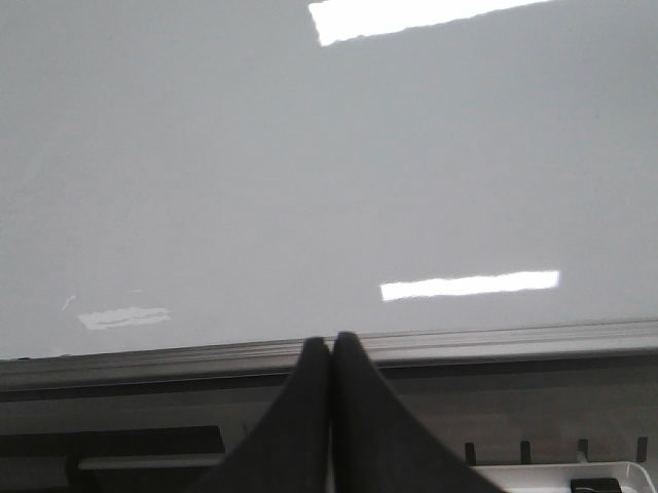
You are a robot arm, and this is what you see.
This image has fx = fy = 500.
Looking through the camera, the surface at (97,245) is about 14 inches away.
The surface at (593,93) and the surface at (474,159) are 3 inches apart.
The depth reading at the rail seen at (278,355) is 13 inches.
